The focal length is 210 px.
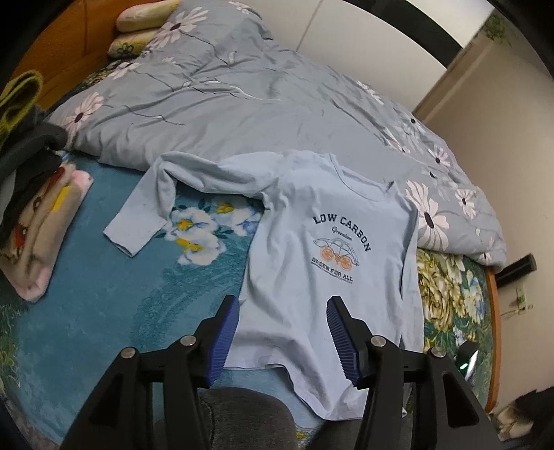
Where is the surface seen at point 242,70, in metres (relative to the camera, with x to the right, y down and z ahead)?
(-0.134, -0.626, 0.581)

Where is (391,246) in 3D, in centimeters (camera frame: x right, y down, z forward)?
(23.8, 0.7, 40.9)

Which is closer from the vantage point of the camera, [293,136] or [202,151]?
[202,151]

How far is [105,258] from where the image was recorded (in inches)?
10.14

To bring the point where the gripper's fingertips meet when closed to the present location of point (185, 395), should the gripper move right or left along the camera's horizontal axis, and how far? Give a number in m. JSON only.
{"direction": "left", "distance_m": 0.030}

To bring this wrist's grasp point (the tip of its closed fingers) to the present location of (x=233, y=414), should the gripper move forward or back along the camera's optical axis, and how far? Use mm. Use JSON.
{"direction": "forward", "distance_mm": 25}

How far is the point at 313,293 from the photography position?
33.2 cm

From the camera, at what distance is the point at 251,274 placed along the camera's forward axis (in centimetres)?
31.2

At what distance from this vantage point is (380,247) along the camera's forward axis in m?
0.403

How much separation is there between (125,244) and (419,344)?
0.590 metres

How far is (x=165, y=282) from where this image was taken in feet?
0.919

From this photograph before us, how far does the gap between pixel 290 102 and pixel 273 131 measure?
19.8 centimetres

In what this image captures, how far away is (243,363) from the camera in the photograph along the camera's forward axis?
25.5 centimetres

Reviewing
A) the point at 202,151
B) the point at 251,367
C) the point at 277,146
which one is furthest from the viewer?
the point at 277,146

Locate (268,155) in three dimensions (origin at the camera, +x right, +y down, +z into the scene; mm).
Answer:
(-19, -161, 372)

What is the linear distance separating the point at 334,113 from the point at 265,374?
2.446ft

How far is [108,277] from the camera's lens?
0.250 m

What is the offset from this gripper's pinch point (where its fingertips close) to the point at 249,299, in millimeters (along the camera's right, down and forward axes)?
(-42, 47, 164)

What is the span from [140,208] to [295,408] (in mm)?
409

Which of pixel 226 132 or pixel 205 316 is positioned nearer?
pixel 205 316

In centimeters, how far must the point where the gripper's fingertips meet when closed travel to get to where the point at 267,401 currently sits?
15.7

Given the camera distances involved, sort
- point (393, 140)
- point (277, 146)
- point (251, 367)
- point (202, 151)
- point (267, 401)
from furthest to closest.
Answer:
point (393, 140), point (277, 146), point (202, 151), point (251, 367), point (267, 401)

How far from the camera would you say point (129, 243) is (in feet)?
0.917

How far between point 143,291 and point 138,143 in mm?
271

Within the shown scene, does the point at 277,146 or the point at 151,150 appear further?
the point at 277,146

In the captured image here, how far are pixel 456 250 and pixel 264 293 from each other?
0.603 meters

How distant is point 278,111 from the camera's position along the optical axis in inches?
18.96
